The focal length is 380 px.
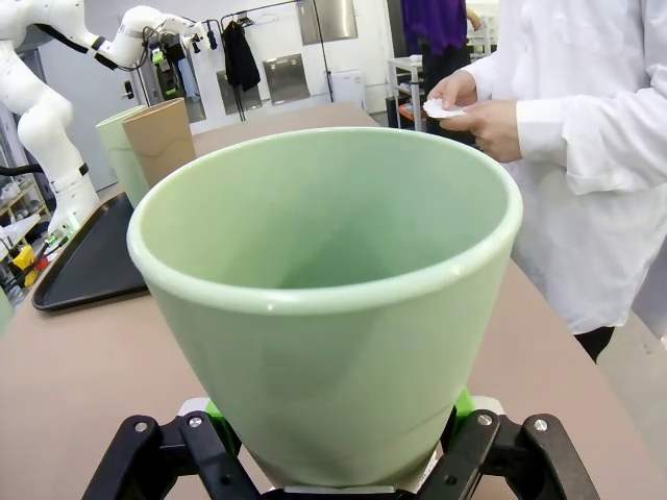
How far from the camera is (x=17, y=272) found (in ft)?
2.312

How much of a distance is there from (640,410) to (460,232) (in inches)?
58.01

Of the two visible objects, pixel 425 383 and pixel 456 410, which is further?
pixel 456 410

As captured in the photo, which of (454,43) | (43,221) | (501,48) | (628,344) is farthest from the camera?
(43,221)

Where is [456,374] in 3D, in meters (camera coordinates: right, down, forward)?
(0.026, 0.025, 0.077)

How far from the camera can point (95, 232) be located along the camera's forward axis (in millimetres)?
528

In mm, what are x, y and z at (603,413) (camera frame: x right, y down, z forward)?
(163, 94, 179)

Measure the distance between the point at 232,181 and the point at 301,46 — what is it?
4.137 meters

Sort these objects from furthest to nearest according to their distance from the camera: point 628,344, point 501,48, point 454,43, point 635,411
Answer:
point 454,43, point 628,344, point 635,411, point 501,48

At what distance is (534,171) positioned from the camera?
1.558ft

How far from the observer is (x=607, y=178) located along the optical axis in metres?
0.365

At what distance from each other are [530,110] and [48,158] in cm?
96.9

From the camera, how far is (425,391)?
7.1 centimetres

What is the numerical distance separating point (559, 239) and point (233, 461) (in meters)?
0.528

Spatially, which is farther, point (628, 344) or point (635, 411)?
point (628, 344)

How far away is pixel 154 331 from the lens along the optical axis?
0.310 metres

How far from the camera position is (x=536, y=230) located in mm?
508

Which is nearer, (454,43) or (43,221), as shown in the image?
(454,43)

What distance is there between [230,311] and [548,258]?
55.4 centimetres

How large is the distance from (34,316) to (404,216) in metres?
0.479

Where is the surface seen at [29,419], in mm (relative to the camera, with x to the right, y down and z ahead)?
(-273, 140, 231)

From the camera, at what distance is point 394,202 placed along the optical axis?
115mm

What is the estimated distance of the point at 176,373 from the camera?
265 mm
